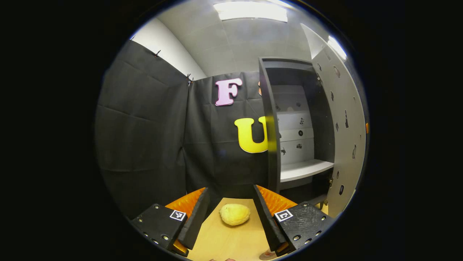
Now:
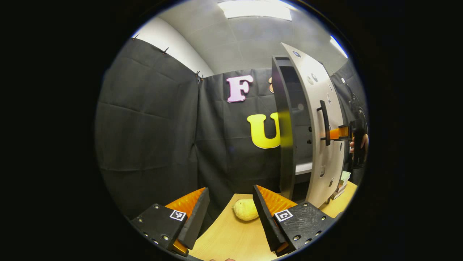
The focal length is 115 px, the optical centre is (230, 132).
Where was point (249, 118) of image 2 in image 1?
[236, 122]
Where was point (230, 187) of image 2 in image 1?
[218, 191]
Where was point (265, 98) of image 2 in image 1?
[253, 101]
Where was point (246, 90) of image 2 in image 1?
[234, 94]
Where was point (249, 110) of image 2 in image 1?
[236, 113]
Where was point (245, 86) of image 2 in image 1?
[234, 90]
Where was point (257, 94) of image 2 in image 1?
[246, 97]
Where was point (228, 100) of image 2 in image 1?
[216, 103]
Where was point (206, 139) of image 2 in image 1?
[194, 142]
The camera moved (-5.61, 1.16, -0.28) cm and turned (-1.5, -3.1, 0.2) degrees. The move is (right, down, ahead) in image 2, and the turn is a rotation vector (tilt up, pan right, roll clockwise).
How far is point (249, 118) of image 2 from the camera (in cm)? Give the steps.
Match in image 1: (236, 122)
Lens distortion: small
Without the rotation = (236, 122) rotated by (1.5, 3.1, -0.2) degrees = (242, 119)
Parallax in x = 242 - 249 = -7 px, too small to triangulate
Estimated depth ~ 95.8 cm
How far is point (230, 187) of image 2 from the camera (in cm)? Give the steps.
Match in image 1: (218, 191)
Lens distortion: too large to triangulate
Estimated depth ~ 93.8 cm
